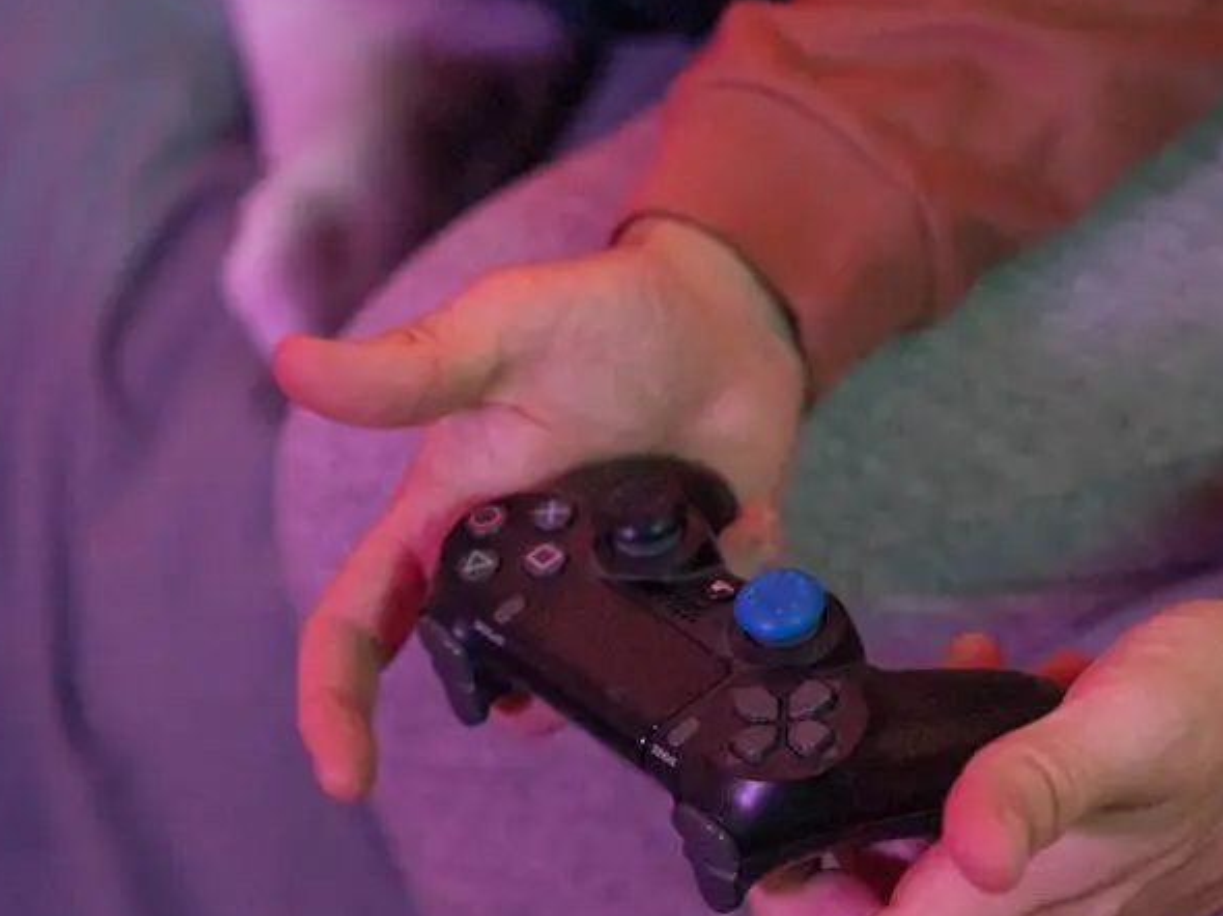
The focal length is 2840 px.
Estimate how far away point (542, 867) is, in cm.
86.2
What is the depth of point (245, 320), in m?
0.97
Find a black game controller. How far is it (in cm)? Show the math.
Position in the image: (703, 668)
Opposite edges: (448, 537), (940, 792)
Span in pixels = sqrt((940 - 448)^2 + (792 - 537)^2) = 554 px
Real span ≈ 13.3 cm
Depth = focal length * real span / span in pixels = 2840 * 13.3 / 554 = 68.2 cm
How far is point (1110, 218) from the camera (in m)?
0.86
